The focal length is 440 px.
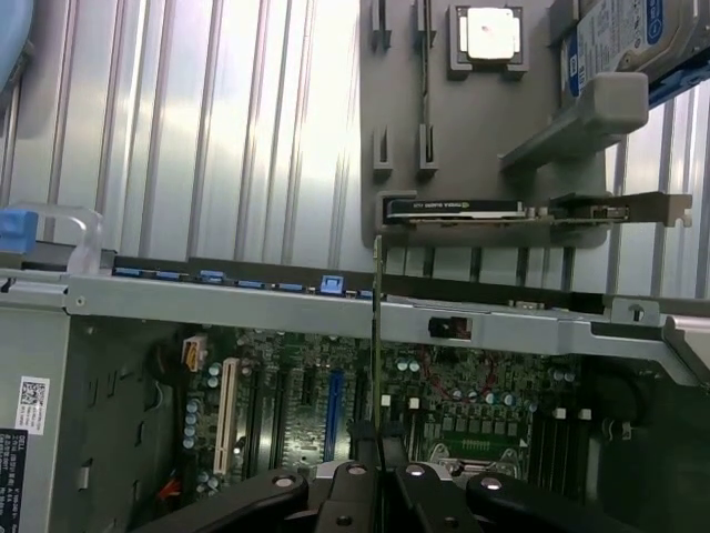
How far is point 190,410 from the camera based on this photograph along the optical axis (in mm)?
332

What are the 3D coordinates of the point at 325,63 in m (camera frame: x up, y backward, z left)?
(0.175, -0.367, 0.024)

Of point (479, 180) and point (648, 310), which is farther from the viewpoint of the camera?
point (479, 180)

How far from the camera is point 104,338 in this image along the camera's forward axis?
0.227 m

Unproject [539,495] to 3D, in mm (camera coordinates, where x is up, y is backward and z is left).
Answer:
(-45, -87, -37)

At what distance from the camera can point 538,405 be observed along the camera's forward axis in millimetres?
346

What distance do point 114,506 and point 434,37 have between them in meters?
0.402

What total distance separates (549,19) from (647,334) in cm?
28.6

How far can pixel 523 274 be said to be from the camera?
0.368m

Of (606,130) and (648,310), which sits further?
(606,130)

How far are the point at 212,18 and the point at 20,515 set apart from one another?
0.367 m

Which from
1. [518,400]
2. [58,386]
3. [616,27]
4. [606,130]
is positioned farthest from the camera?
[518,400]

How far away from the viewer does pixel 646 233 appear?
1.228 feet

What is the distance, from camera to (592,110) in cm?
23.2

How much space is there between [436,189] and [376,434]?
0.267 m

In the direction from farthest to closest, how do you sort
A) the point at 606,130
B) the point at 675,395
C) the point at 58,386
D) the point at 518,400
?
the point at 518,400
the point at 675,395
the point at 606,130
the point at 58,386

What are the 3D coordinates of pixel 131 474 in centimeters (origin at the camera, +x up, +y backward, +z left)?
(-12.9, -27.4, 14.1)

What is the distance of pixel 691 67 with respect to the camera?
23.6cm

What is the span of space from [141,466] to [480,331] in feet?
0.793

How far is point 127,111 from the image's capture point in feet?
1.182

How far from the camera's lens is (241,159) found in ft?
1.189

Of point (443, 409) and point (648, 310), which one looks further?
point (443, 409)

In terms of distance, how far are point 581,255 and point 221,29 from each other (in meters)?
0.362
